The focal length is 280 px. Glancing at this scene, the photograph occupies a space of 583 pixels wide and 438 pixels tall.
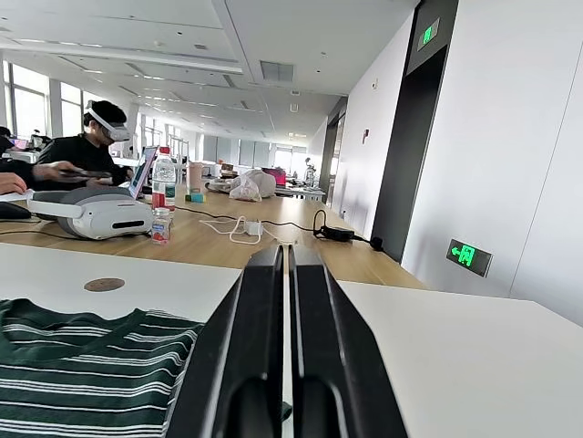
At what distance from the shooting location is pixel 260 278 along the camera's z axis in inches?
2.83

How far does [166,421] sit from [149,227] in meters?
0.55

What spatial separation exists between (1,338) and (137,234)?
0.42 m

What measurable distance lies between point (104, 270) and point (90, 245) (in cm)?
15.2

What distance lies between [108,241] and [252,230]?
346mm

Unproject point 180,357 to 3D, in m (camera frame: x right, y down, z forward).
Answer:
(-0.104, 0.114, 0.262)

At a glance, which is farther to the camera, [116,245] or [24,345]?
[116,245]

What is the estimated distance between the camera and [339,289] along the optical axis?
6.9 cm

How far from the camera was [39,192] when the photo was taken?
619mm

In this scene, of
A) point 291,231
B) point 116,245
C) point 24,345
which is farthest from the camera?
point 291,231

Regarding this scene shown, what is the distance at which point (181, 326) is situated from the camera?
314 mm

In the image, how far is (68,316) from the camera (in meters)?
0.31

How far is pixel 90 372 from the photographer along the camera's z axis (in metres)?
0.23

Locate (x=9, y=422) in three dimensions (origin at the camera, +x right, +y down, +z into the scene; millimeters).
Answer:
(-189, 125, 178)

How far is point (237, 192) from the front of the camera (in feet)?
5.00

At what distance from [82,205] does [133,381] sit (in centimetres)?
48.0

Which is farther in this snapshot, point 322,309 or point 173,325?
point 173,325

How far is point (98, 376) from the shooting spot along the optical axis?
0.23 metres

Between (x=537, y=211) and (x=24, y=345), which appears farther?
(x=537, y=211)

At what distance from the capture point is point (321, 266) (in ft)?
0.25

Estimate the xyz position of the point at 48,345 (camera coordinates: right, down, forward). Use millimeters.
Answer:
(-228, 103, 259)

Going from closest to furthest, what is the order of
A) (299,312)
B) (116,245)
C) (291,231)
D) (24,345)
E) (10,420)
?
1. (299,312)
2. (10,420)
3. (24,345)
4. (116,245)
5. (291,231)

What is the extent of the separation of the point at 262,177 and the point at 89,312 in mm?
1401
